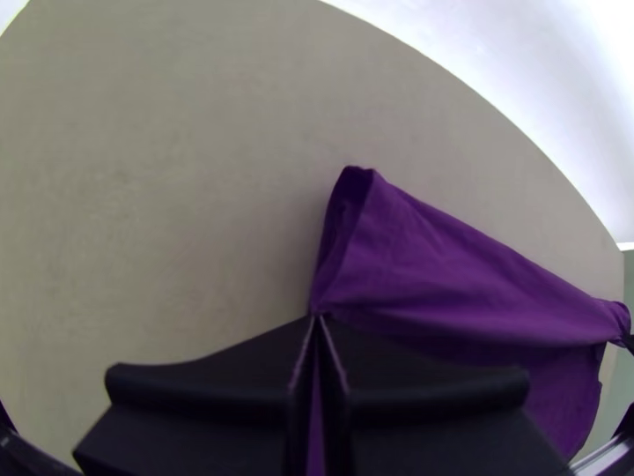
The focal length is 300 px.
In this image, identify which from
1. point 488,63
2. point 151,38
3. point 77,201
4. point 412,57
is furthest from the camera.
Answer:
point 488,63

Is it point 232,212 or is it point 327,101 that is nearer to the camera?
point 232,212

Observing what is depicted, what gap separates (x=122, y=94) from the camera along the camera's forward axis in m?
0.138

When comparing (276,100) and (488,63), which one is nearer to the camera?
(276,100)

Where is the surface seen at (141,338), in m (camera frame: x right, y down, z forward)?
(-0.090, 0.051, 0.132)

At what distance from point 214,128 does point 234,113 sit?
16 millimetres

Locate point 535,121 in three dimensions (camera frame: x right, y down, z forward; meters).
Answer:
(0.339, -0.183, 0.356)

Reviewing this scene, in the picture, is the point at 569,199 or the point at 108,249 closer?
the point at 108,249

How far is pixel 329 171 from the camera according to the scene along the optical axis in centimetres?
18.2

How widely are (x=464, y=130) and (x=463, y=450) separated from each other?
0.270 metres

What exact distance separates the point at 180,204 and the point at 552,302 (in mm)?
369

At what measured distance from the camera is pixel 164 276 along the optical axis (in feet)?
0.461

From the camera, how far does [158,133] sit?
146 mm

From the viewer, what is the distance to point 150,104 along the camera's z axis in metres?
0.145

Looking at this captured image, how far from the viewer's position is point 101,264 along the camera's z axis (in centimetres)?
12.8

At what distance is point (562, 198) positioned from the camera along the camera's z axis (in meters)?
0.320

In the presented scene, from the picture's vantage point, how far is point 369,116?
0.200m

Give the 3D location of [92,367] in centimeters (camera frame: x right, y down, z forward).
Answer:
(-11.9, 6.8, 11.8)

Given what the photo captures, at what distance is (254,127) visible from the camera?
0.549 ft

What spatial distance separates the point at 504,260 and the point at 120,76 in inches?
12.73

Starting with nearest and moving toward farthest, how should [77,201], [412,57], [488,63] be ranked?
1. [77,201]
2. [412,57]
3. [488,63]

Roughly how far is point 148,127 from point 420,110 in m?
0.198

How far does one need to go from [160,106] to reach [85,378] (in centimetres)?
15.8
